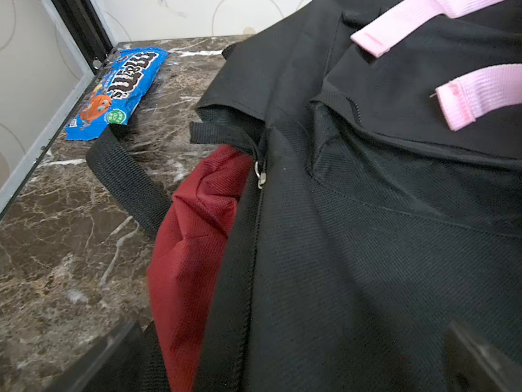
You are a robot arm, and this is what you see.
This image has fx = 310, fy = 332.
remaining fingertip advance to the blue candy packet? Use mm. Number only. 211
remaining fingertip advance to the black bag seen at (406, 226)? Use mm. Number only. 49
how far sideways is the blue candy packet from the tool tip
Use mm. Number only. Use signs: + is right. -167
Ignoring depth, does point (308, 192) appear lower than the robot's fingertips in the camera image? no
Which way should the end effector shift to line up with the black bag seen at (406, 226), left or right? right
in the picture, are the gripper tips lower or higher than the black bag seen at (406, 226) lower
